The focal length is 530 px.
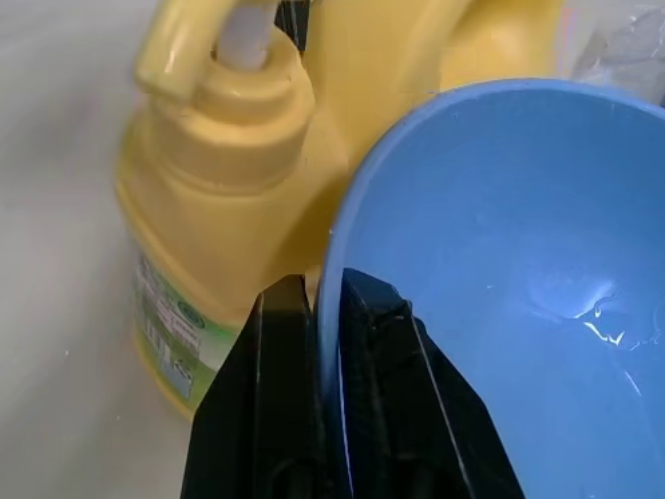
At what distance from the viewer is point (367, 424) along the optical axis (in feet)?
0.220

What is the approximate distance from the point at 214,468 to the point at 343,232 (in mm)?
42

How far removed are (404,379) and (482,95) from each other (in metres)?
0.071

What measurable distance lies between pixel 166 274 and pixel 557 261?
0.107m

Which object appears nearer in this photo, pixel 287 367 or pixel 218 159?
pixel 287 367

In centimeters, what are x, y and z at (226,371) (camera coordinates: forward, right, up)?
(7.0, -1.4, -1.6)

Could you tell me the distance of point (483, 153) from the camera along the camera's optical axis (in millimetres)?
130

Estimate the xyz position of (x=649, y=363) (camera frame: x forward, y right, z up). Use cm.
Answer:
(15.3, 8.9, -3.2)

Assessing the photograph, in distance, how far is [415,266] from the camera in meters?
0.134

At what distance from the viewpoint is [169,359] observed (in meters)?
0.182

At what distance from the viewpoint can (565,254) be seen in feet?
0.496

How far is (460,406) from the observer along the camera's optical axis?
67 millimetres

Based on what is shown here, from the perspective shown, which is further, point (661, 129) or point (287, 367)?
point (661, 129)

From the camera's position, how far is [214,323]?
141 millimetres

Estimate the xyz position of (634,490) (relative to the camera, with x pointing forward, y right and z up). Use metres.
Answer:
(0.140, 0.077, -0.062)

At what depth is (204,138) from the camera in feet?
0.355

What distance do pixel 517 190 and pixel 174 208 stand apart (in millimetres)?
88

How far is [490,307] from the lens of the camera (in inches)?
5.72
